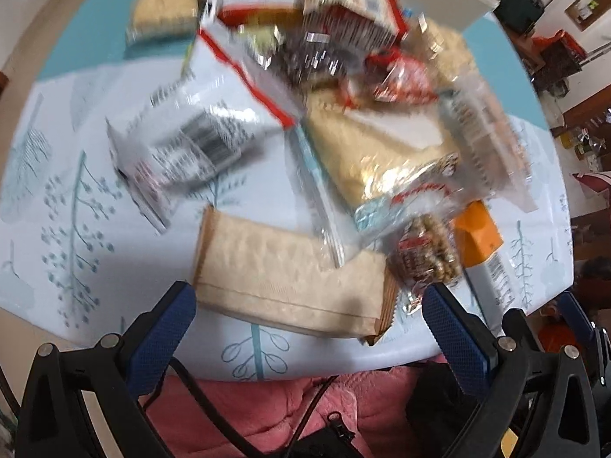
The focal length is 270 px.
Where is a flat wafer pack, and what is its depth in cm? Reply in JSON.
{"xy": [290, 284], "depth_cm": 14.8}
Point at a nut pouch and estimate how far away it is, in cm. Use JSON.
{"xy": [429, 257], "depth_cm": 15.4}
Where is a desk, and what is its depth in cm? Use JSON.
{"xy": [88, 305], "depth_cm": 13.2}
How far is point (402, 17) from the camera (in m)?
0.174
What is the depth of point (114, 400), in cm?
3.9
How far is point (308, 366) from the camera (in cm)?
15.1
